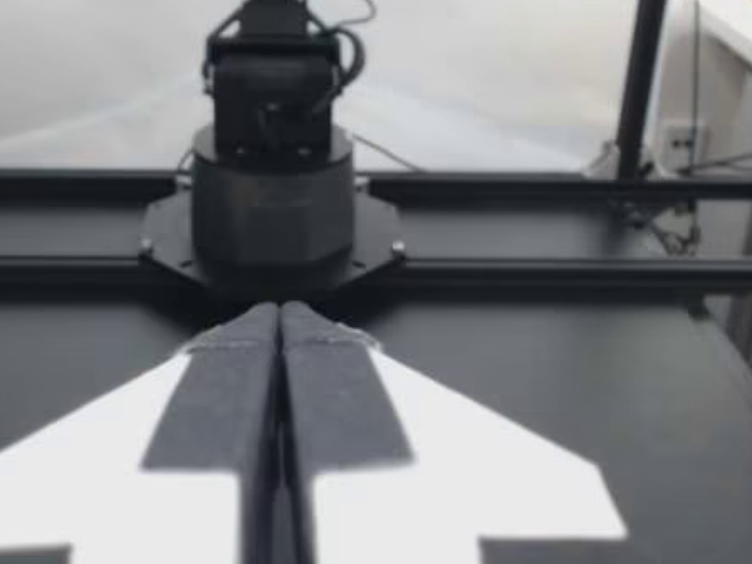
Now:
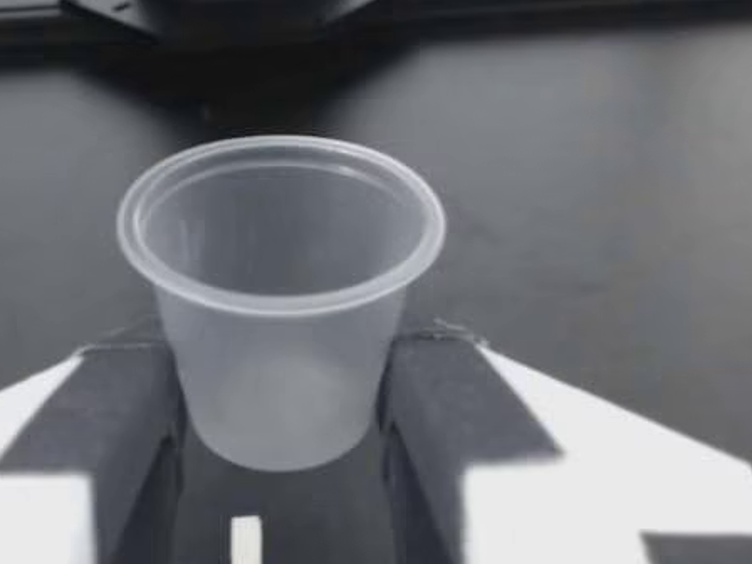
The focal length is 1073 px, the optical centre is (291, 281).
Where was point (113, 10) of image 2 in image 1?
[179, 266]
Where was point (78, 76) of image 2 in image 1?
[149, 313]
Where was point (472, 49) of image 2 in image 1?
[441, 313]
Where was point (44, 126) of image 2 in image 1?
[125, 350]
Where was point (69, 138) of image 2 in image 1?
[143, 360]
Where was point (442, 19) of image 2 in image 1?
[421, 288]
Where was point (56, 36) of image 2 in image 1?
[133, 280]
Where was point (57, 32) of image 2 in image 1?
[135, 278]
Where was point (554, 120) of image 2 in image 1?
[496, 370]
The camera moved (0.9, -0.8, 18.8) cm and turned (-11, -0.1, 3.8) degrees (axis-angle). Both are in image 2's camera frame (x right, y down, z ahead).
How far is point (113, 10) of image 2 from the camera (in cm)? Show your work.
Same point in image 1: (179, 266)
Lens distortion: small
With the camera's turn undone = (179, 266) rotated by (11, 0.1, -3.8) degrees = (171, 65)
Parallax in x = 171 − 113 = 58 px
Pixels from centre = 171 − 291 = -120 px
Depth = (focal length × move right − pixels from centre × move ahead) ÷ parallax = (1073 × 0.9 − (-120) × 18.8) ÷ 58 = (965.7 − (-2256)) ÷ 58 = 3221.7 ÷ 58 = 55.5 cm
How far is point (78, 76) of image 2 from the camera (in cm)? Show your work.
Same point in image 1: (149, 313)
Lens distortion: small
With the camera's turn undone = (149, 313) rotated by (11, 0.1, -3.8) degrees = (145, 115)
Parallax in x = 145 − 78 = 67 px
Pixels from centre = 145 − 291 = -146 px
Depth = (focal length × move right − pixels from centre × move ahead) ÷ parallax = (1073 × 0.9 − (-146) × 18.8) ÷ 67 = (965.7 − (-2744.8)) ÷ 67 = 3710.5 ÷ 67 = 55.4 cm
